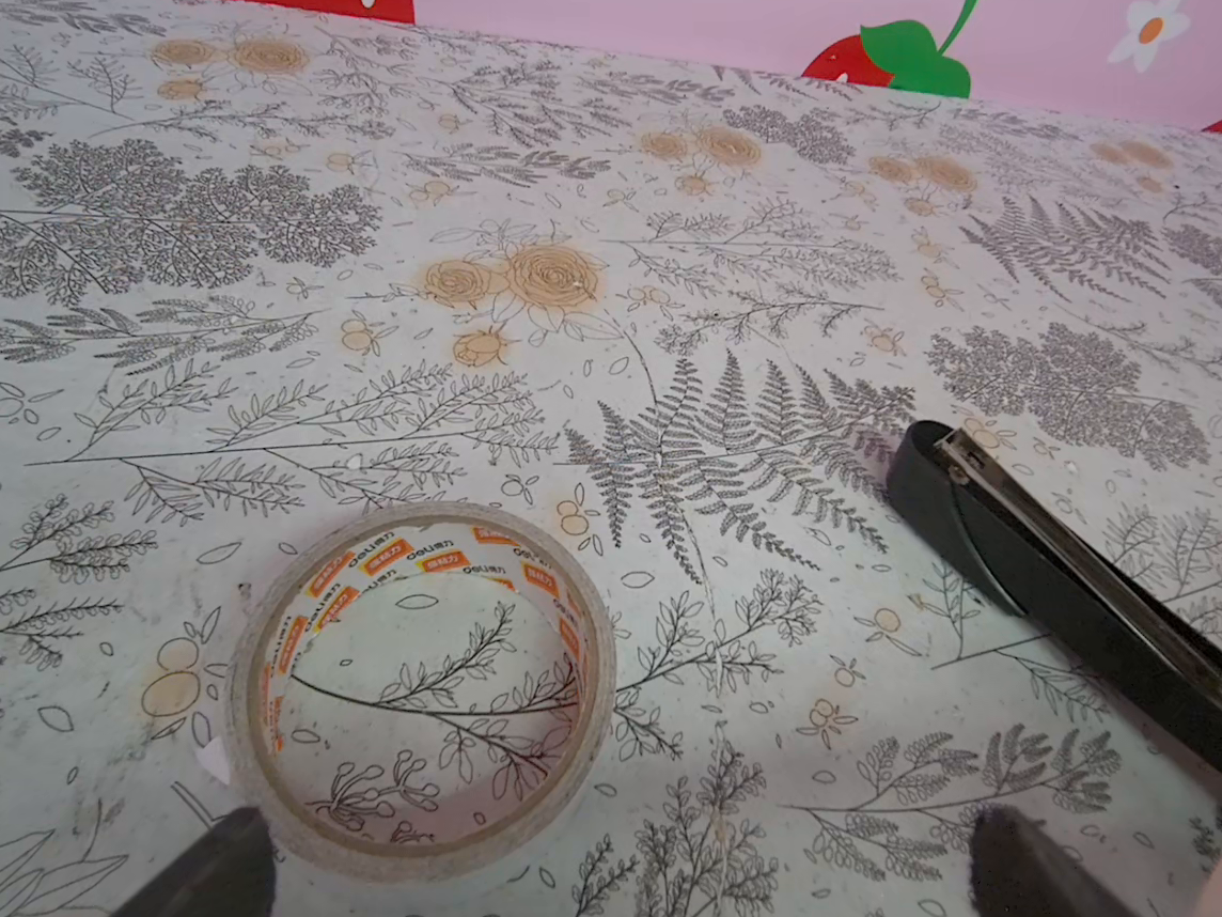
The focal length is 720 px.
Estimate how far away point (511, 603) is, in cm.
21.5
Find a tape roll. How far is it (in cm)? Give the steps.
Location: (405, 772)
Endpoints: (230, 692), (613, 692)
Size in the image = 613 - 230 = 383 px
Real size ≈ 8.8 cm
Distance from the camera = focal length × real size / size in the image = 720 × 8.8 / 383 = 16.5 cm
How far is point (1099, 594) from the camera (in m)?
0.224
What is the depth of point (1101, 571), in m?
0.231
